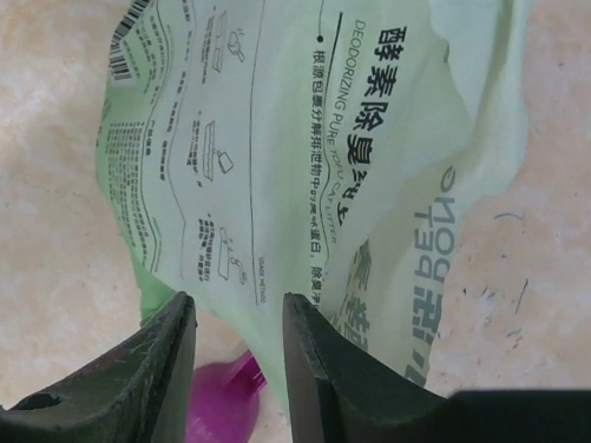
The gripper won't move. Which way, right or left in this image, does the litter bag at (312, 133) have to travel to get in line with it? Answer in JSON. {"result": "left"}
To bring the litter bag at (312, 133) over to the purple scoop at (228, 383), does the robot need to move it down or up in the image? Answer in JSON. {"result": "down"}
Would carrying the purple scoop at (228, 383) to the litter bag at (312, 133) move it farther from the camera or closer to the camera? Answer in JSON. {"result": "closer"}
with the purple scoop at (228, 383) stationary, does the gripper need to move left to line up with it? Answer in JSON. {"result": true}
